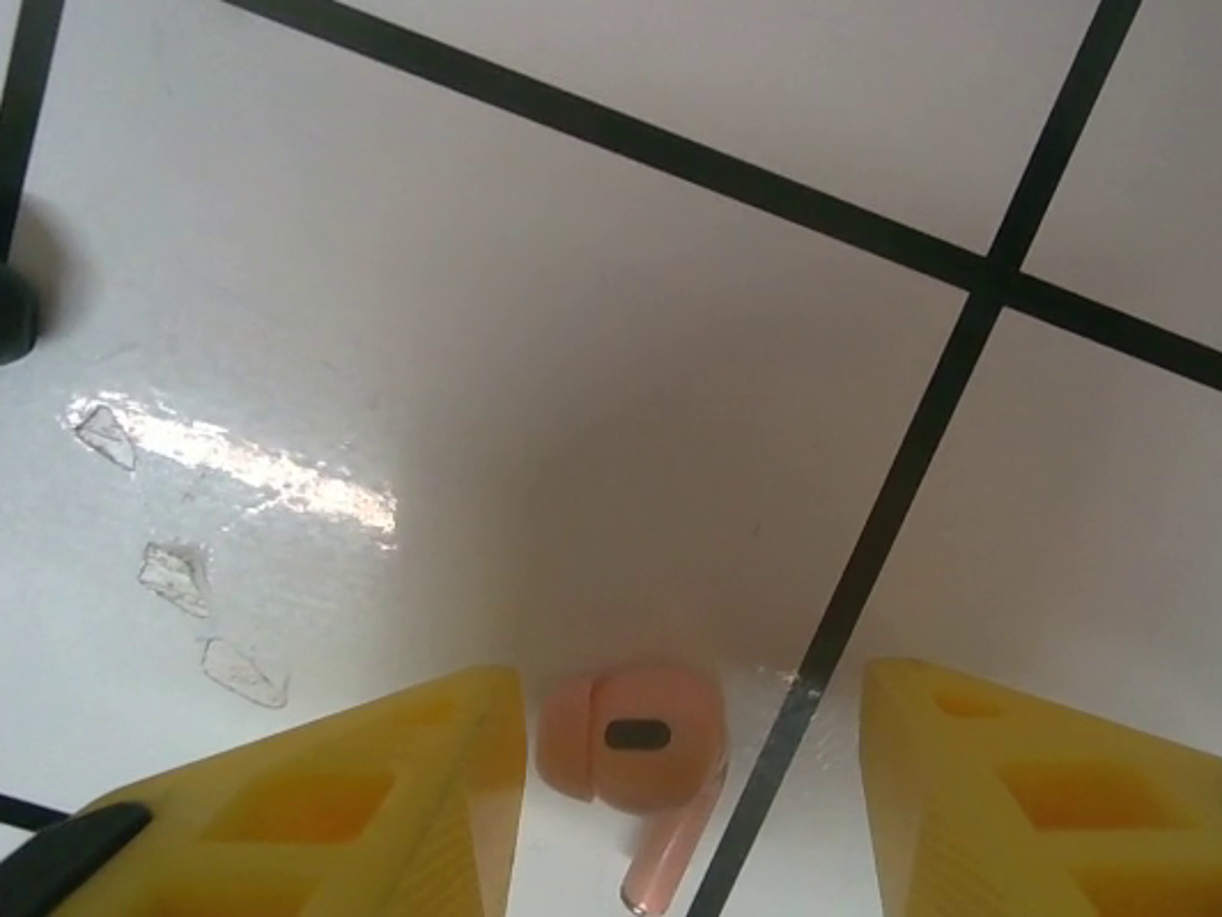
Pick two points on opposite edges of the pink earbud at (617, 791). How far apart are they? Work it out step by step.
Real size ≈ 1.9 cm
Edges: (561, 791), (720, 791)
Size in pixels = 720 - 561 = 159 px
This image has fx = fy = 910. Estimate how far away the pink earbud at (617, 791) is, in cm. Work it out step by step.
Depth = focal length · real size / size in pixels = 910 · 1.9 / 159 = 10.9 cm
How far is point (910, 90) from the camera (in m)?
0.09
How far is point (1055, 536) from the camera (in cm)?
10.3
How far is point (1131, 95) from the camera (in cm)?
9.2
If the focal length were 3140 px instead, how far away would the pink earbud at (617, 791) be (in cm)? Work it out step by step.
Depth = focal length · real size / size in pixels = 3140 · 1.9 / 159 = 37.5 cm
